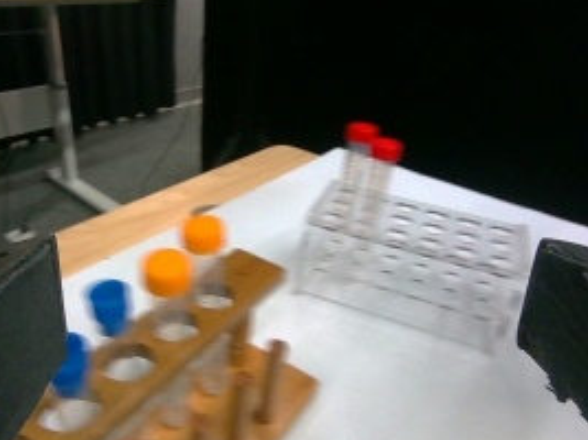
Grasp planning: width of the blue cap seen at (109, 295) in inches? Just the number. 0.5
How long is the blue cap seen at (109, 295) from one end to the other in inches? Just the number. 0.9
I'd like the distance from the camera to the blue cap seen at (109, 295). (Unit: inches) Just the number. 7.4
